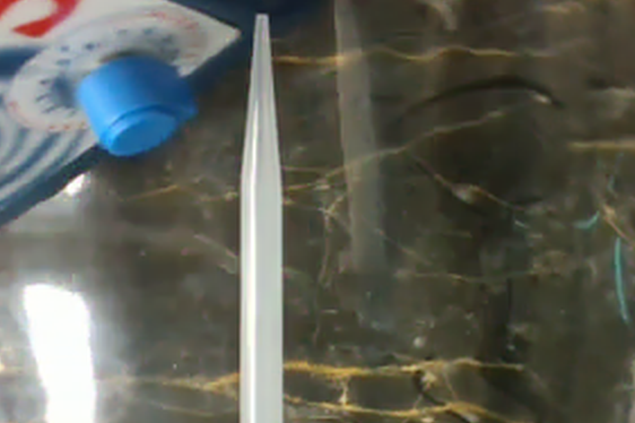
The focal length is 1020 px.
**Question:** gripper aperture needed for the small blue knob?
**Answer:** 2.3 cm

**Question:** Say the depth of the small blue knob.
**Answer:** 22.7 cm

